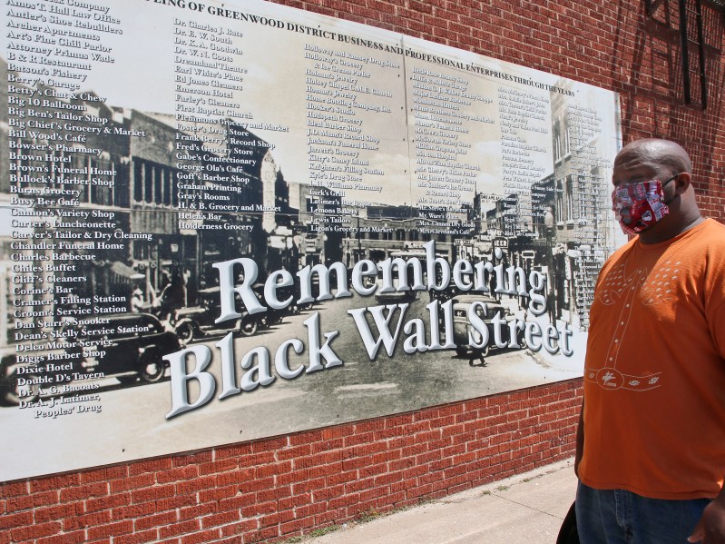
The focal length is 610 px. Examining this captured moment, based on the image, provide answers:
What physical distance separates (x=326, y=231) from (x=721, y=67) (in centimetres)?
691

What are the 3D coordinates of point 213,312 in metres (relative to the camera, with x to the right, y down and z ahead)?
(-0.94, 0.26, 3.88)

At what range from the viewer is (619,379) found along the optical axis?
208 centimetres

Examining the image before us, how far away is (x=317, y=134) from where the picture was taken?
14.4 ft

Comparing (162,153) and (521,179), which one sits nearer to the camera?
(162,153)

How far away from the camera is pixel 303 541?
4056 millimetres

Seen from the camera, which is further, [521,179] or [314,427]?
[521,179]

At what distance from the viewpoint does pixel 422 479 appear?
4.74 metres

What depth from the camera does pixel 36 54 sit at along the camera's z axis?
3.41 meters

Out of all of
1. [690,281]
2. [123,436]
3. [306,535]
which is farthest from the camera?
[306,535]

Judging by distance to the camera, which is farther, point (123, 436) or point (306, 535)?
point (306, 535)

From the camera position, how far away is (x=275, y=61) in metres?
4.24

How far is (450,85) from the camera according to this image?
5.19 metres

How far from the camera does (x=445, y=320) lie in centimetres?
499

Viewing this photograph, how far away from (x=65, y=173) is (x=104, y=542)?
2081 millimetres

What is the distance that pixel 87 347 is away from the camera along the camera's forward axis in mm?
3437

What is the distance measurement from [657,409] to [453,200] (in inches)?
133

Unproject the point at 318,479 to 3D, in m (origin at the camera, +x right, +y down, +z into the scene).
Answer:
(-0.30, 1.43, 4.21)

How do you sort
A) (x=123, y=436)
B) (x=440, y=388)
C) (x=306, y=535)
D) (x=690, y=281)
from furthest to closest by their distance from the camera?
(x=440, y=388)
(x=306, y=535)
(x=123, y=436)
(x=690, y=281)

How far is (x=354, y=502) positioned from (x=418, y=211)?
2.28 metres

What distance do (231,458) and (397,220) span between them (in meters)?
2.14

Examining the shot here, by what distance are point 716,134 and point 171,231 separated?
751 centimetres

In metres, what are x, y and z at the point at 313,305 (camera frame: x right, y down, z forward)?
(-0.34, 0.24, 4.29)
